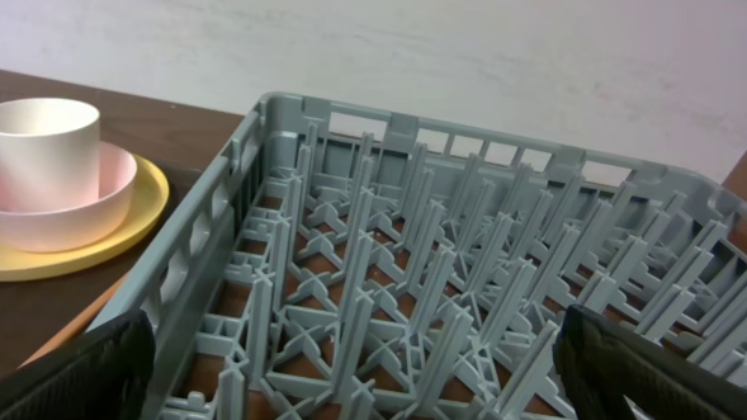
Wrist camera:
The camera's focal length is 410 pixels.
Is the cup in the direction the gripper goes when it moves right in the camera image? Answer: No
Suppose another picture is butted against this photo's left edge. Is the cup nearer that shared border than the opposite edge? Answer: Yes
